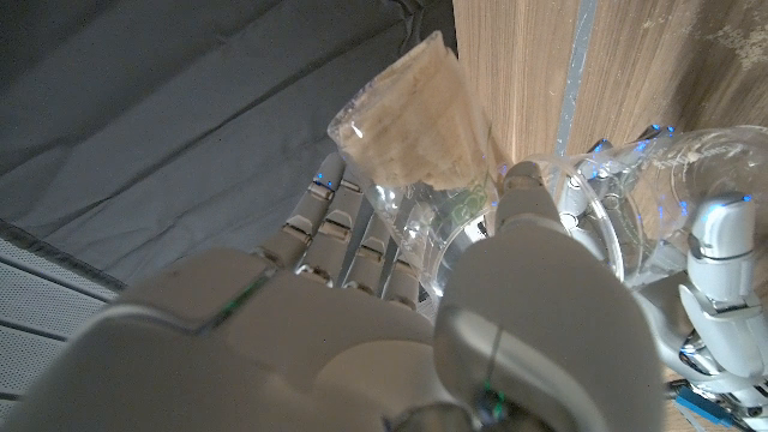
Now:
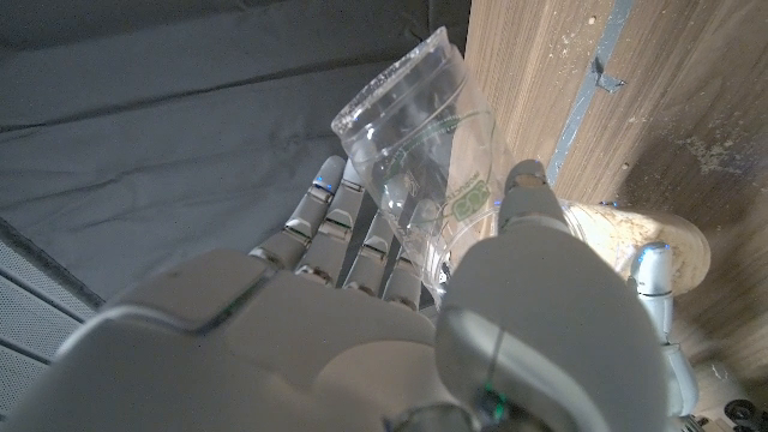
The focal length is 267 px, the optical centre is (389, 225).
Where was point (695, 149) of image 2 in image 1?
[730, 41]
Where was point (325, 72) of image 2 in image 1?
[314, 72]
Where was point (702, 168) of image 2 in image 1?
[743, 63]
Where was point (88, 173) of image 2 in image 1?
[152, 224]
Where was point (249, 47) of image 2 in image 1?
[239, 74]
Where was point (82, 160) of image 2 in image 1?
[145, 215]
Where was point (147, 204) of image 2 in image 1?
[202, 237]
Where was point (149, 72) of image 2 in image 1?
[168, 127]
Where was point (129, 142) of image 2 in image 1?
[172, 190]
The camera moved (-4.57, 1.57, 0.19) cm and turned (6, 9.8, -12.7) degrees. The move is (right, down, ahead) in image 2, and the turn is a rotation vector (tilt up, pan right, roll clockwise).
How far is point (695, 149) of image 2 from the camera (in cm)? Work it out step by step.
Match in image 1: (730, 41)
Lens distortion: small, but non-square pixels can throw off triangulation
Depth ≈ 22.8 cm
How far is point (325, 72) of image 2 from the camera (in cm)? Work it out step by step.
Match in image 1: (314, 72)
Lens distortion: small, but non-square pixels can throw off triangulation
Depth ≈ 45.3 cm
